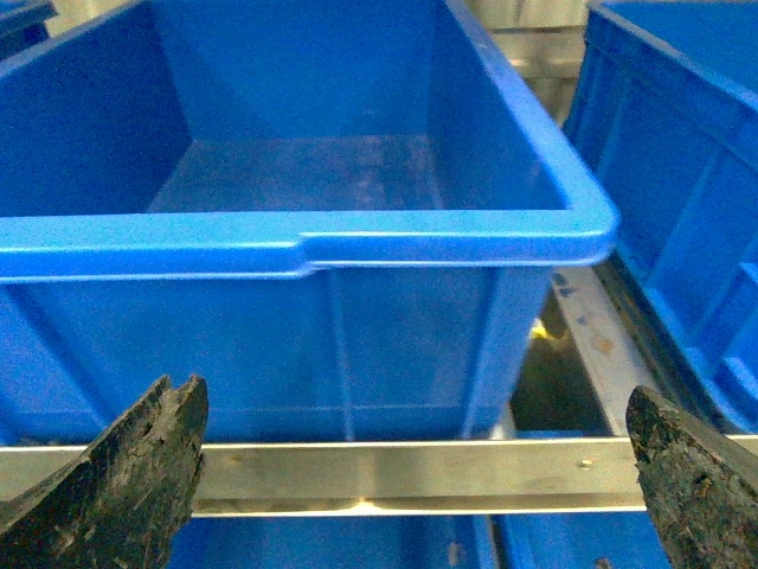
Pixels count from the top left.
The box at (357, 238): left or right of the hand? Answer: left
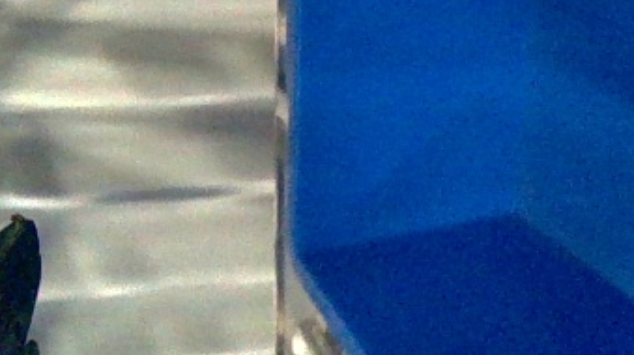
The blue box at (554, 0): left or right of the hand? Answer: right
